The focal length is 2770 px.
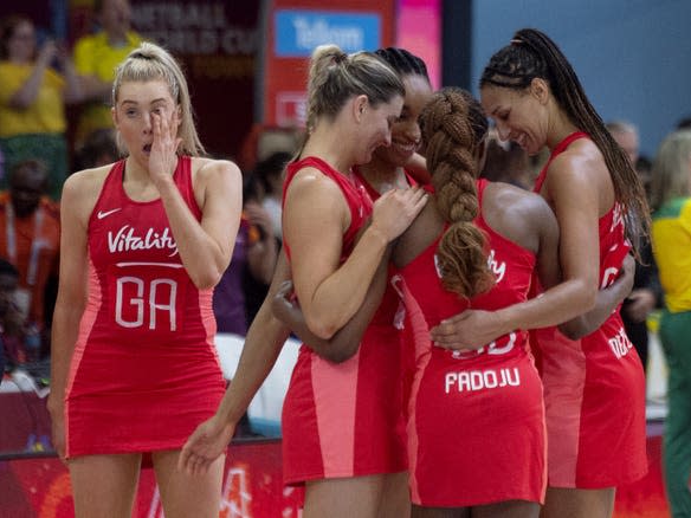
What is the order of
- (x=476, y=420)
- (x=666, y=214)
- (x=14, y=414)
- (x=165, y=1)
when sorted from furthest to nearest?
(x=165, y=1)
(x=666, y=214)
(x=14, y=414)
(x=476, y=420)

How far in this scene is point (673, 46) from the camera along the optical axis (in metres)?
24.1

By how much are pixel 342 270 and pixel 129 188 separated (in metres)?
1.55

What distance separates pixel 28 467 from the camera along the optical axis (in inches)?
391

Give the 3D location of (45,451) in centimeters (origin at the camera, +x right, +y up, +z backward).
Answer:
(-110, -70, -1015)

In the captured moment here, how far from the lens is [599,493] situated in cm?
769

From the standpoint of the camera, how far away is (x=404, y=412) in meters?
6.94

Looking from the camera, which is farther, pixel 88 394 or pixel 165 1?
pixel 165 1

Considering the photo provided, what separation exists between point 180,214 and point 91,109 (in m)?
11.1

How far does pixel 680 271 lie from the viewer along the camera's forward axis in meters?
13.0

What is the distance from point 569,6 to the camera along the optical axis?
2266cm

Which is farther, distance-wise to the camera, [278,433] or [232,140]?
[232,140]

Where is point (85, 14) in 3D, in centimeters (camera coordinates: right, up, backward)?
(-201, 189, -2140)

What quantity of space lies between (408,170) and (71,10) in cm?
1412

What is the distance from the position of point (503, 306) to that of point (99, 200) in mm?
1668

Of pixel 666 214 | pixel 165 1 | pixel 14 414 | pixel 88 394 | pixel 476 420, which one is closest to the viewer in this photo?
pixel 476 420

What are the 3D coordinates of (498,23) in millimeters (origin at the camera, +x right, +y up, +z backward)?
(1209, 1863, -21862)

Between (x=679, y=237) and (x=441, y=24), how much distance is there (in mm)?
9076

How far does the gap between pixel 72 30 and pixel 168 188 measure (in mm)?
14736

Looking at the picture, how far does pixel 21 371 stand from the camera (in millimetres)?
11153

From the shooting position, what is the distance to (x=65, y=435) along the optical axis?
7.97 metres

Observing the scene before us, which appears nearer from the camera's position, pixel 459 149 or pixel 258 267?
pixel 459 149

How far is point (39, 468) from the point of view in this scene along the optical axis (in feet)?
32.7
